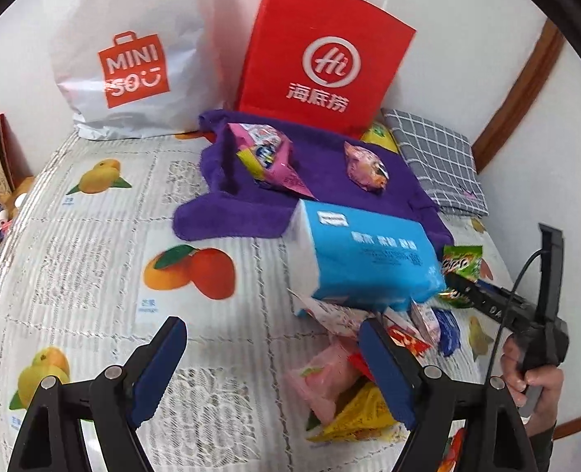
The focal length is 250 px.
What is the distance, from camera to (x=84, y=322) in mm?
142

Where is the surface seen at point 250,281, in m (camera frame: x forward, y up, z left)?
(0.221, -0.040, 0.036)

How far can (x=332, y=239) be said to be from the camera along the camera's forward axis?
0.201 meters

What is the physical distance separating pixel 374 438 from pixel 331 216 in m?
0.199

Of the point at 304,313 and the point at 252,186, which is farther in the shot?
the point at 252,186

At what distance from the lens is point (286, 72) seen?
30.9 cm

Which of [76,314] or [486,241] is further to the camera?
[486,241]

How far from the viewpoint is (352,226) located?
0.217 metres

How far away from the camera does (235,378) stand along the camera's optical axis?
0.531 ft

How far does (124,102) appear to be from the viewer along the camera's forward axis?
0.798 ft

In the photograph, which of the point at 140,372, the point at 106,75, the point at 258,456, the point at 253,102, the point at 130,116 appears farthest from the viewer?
the point at 253,102

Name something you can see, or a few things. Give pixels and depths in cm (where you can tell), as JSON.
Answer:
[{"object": "pink packet", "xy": [269, 156], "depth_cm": 25.0}, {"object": "purple towel", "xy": [235, 209], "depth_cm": 22.3}, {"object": "white plastic bag", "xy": [128, 48]}, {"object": "red paper bag", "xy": [322, 48], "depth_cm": 28.2}]

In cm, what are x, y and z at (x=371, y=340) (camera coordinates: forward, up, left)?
(9.8, -4.4, -3.5)

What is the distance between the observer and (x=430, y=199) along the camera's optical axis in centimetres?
36.5

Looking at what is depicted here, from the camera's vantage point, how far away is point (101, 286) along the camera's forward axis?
0.167 meters

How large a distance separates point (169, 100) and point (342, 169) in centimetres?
27.3

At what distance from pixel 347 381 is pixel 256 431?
0.256 ft

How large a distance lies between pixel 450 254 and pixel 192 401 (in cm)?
31.1
